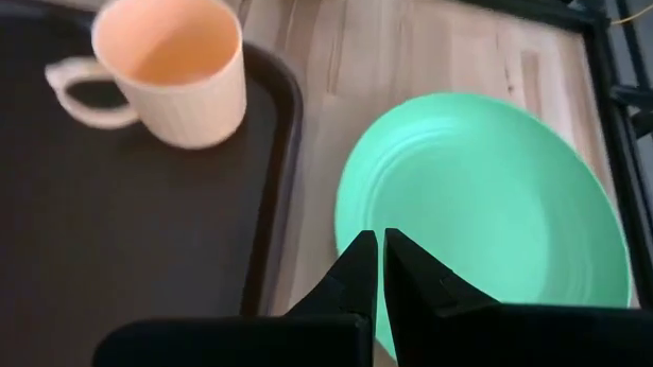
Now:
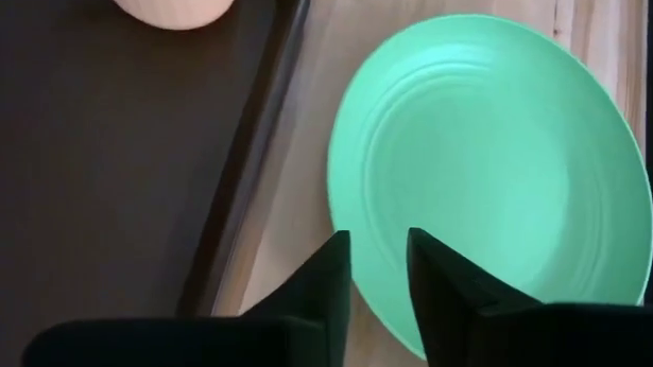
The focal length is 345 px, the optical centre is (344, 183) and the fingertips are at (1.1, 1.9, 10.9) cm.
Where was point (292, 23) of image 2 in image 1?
[293, 122]
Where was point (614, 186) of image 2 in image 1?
[587, 221]
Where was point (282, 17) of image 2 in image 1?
[285, 119]
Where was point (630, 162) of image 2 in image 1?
[597, 200]
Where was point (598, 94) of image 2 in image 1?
[558, 144]
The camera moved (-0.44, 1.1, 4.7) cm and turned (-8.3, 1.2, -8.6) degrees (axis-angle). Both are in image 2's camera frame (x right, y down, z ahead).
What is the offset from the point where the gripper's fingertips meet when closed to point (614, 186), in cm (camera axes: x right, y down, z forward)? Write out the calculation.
Match in image 1: (587, 221)
Lens distortion: small
Without the rotation = (587, 221) rotated by (8.3, -1.2, 8.6) degrees = (569, 205)
Shift in x = 569 - 614 = -45 px
Pixels from centre = 569 - 344 = 225 px
Depth = (focal length · move right - pixels from centre · move ahead) / shift = (345 · (-0.44) - 225 · 4.7) / (-45) = (-151.8 - 1057.5) / (-45) = -1209.3 / (-45) = 26.9 cm
Right of the camera ≈ 21.3 cm
Down from the camera ≈ 0.2 cm
From the fingertips = (right, down, depth) - fingertips = (21.3, 0.2, 26.9) - (1.1, 1.9, 10.9) = (20.2, -1.7, 16.0) cm
Is that point where the fingertips would close? no
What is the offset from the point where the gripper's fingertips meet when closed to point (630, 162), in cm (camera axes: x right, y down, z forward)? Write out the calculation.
Match in image 1: (597, 200)
Lens distortion: small
Without the rotation = (597, 200) rotated by (8.3, -1.2, 8.6) degrees = (583, 187)
Shift in x = 583 - 630 = -47 px
Pixels from centre = 583 - 344 = 239 px
Depth = (focal length · move right - pixels from centre · move ahead) / shift = (345 · (-0.44) - 239 · 4.7) / (-47) = (-151.8 - 1123.3) / (-47) = -1275.1 / (-47) = 27.1 cm
Right of the camera ≈ 22.7 cm
Down from the camera ≈ -1.6 cm
From the fingertips = (right, down, depth) - fingertips = (22.7, -1.6, 27.1) - (1.1, 1.9, 10.9) = (21.6, -3.5, 16.2) cm
Is that point where the fingertips would close? no
